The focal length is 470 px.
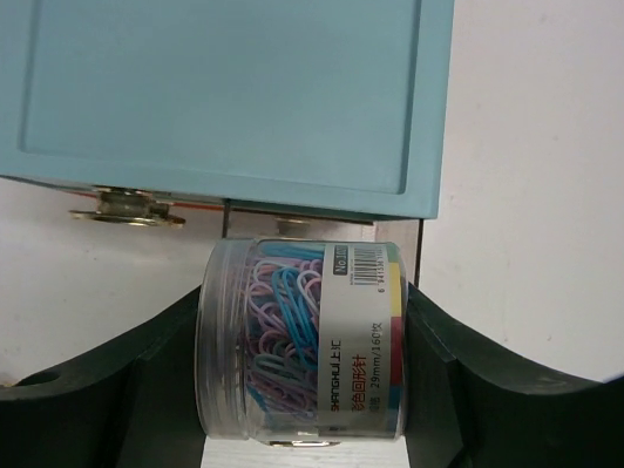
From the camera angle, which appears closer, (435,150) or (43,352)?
(435,150)

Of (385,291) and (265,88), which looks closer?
(385,291)

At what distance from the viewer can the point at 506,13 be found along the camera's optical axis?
34.1 cm

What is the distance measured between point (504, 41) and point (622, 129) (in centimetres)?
12.1

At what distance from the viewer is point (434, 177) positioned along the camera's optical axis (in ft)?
0.574

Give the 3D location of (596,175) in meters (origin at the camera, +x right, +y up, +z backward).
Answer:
(0.224, 0.046, -0.356)

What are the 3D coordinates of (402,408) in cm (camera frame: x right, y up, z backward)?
(2.3, -4.4, -11.7)

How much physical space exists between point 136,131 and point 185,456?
0.344ft

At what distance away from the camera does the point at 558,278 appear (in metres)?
0.352

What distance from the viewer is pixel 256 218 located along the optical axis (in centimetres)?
30.9

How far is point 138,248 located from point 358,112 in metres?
0.188

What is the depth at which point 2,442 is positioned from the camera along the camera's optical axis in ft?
0.167

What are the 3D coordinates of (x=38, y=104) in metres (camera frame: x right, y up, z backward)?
(-0.090, 0.042, -0.152)

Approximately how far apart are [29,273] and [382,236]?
22.9cm

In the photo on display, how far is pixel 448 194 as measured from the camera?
0.335m

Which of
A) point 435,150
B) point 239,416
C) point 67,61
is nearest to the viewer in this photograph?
point 239,416

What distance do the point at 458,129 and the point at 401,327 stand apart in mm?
257

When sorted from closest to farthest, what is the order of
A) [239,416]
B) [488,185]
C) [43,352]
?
[239,416]
[43,352]
[488,185]

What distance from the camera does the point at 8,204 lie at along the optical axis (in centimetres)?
28.5

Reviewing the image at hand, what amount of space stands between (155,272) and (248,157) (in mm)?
165

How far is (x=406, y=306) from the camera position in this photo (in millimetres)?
114

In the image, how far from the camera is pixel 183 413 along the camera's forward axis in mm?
103

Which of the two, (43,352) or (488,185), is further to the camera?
(488,185)
